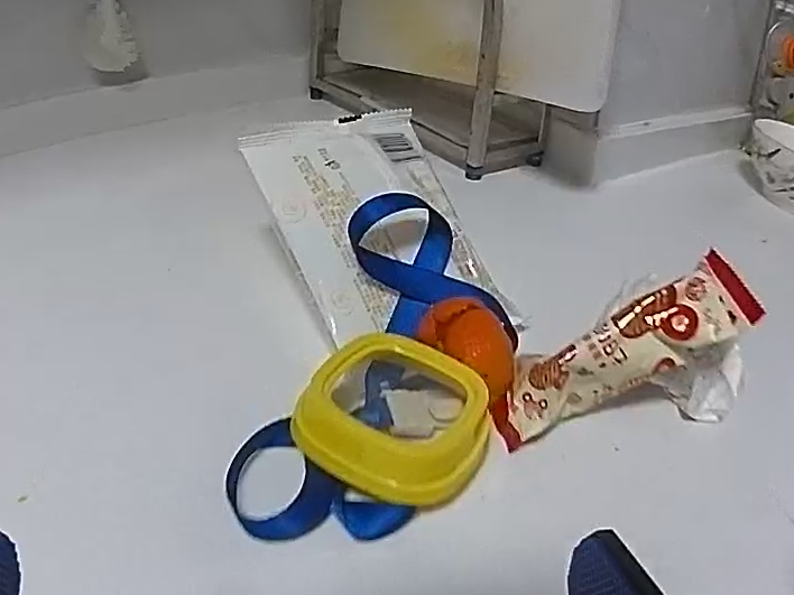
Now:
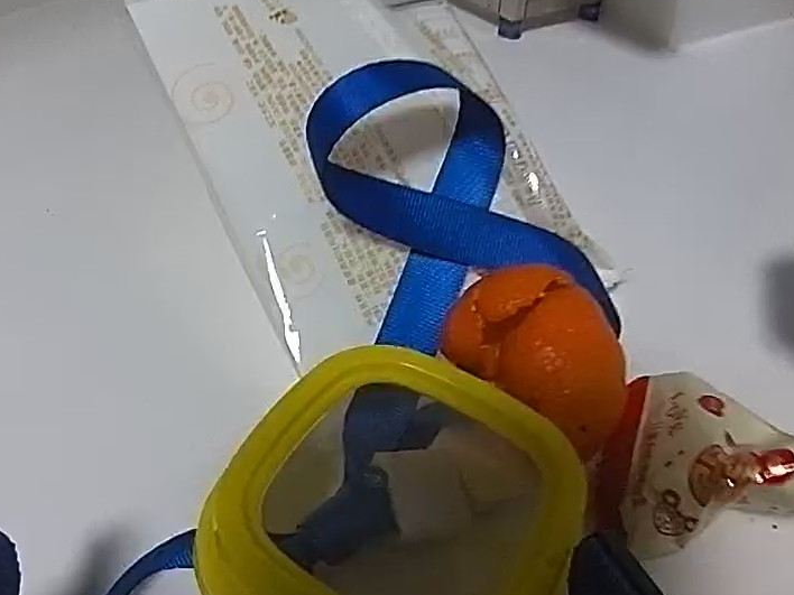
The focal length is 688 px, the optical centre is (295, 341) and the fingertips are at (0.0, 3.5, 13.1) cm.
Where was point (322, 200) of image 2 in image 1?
[355, 266]
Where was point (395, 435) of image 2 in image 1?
[391, 379]
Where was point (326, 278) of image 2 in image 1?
[355, 307]
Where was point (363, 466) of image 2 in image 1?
[375, 396]
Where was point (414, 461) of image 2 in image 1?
[402, 395]
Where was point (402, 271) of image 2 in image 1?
[395, 306]
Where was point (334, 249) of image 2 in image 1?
[360, 292]
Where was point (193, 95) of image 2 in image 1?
[284, 207]
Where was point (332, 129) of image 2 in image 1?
[361, 228]
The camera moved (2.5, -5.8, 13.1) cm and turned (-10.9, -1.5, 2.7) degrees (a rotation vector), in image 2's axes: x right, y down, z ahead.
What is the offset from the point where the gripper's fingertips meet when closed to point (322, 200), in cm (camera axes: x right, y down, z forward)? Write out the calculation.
Same point in image 1: (355, 266)
Lens distortion: small
Corrected for the turn = (355, 266) rotated by (10.9, 1.5, -2.7) degrees = (369, 125)
Disparity in y = 125 - 200 = -75 px
Pixels from centre = 125 - 341 = -216 px
Depth = (focal length · move down - pixels from centre · move ahead) / disparity = (688 · (-5.8) - (-216) · 13.1) / (-75) = (-3990.4 - (-2829.6)) / (-75) = -1160.8 / (-75) = 15.5 cm
Right of the camera = (x - centre x) · depth / focal length = (322 - 295) · 15.5 / 688 = 0.6 cm
Down from the camera = (y - centre y) · depth / focal length = (200 - 341) · 15.5 / 688 = -3.2 cm
From the fingertips = (right, down, depth) - fingertips = (0.6, -3.2, 15.5) - (0.0, 3.5, 13.1) = (0.6, -6.7, 2.4) cm
Between the fingers? no
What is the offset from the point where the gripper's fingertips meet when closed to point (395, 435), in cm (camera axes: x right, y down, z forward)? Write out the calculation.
Same point in image 1: (391, 379)
Lens distortion: small
Corrected for the turn = (391, 379) rotated by (10.9, 1.5, -2.7) degrees = (409, 242)
Disparity in y = 242 - 435 = -193 px
Pixels from centre = 242 - 341 = -99 px
Depth = (focal length · move down - pixels from centre · move ahead) / disparity = (688 · (-5.8) - (-99) · 13.1) / (-193) = (-3990.4 - (-1296.9)) / (-193) = -2693.5 / (-193) = 14.0 cm
Right of the camera = (x - centre x) · depth / focal length = (395 - 295) · 14.0 / 688 = 2.0 cm
Down from the camera = (y - centre y) · depth / focal length = (435 - 341) · 14.0 / 688 = 1.9 cm
From the fingertips = (right, down, depth) - fingertips = (2.0, 1.9, 14.0) - (0.0, 3.5, 13.1) = (2.0, -1.6, 0.9) cm
Between the fingers? maybe
